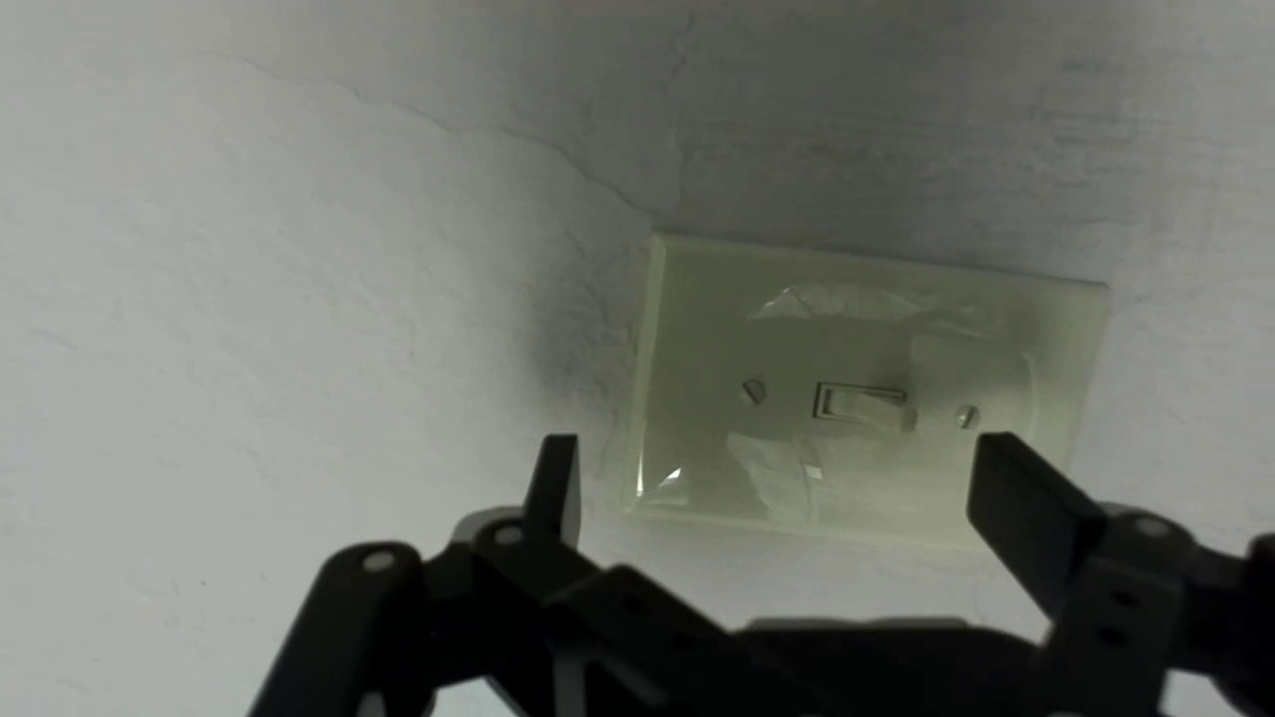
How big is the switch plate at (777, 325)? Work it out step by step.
True size: about 12.4 cm
Edges: (637, 372), (1078, 422)
Apparent size = sqrt((1078 - 637)^2 + (422 - 372)^2) = 444 px
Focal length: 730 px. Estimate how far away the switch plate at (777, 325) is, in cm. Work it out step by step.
Distance = focal length * true size / apparent size = 730 * 12.4 / 444 = 20.4 cm
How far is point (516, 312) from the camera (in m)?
0.20
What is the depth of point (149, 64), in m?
0.19
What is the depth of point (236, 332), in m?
0.20
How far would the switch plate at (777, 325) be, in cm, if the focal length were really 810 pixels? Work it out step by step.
Distance = focal length * true size / apparent size = 810 * 12.4 / 444 = 22.6 cm
